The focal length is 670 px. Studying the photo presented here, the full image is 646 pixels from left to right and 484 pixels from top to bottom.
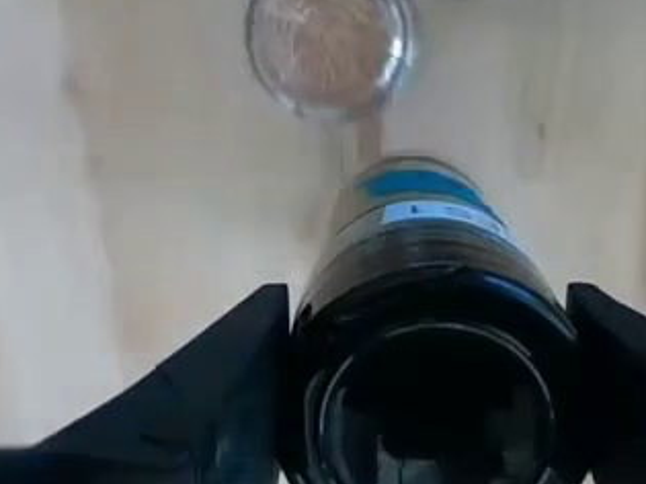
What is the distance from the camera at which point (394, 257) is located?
0.088 meters

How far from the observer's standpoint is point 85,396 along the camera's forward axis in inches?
9.98

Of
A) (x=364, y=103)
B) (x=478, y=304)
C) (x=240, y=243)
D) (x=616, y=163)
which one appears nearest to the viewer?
(x=478, y=304)

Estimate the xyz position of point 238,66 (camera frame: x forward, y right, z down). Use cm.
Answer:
(20.5, -2.6, -5.4)

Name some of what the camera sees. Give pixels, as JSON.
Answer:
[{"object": "dark-lidded cylindrical glass spice jar", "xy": [429, 366]}]

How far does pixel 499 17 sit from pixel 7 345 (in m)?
0.206

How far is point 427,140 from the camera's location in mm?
204

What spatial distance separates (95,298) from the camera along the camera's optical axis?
0.239m

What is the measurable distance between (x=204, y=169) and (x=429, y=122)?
0.074 metres

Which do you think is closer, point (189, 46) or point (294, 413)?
point (294, 413)

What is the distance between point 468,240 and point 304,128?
12.4 centimetres

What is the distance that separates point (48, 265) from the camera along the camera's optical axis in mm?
238

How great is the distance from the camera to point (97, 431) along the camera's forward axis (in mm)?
63

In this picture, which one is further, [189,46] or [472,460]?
[189,46]

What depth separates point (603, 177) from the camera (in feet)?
0.654

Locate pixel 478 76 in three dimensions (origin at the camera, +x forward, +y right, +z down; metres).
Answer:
(0.195, 0.047, -0.050)

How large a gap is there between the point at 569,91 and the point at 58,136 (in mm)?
163

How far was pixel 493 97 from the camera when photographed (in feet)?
0.645
